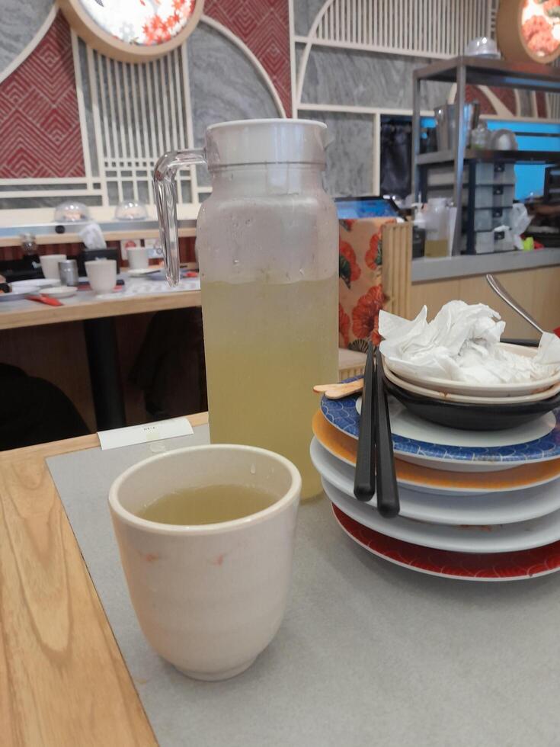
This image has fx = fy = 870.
At full length, the glass pitcher measures close to 252 millimetres.
The true width of the glass pitcher is 110 millimetres.
The glass pitcher sits 572 millimetres from the camera.
Judging from the image, the white pitcher lid is about 78 millimetres long.
Measured across, the black chopstick at (384, 448) comes to 8 millimetres.
The picture puts the black chopstick at (384, 448) at a depth of 448 millimetres.
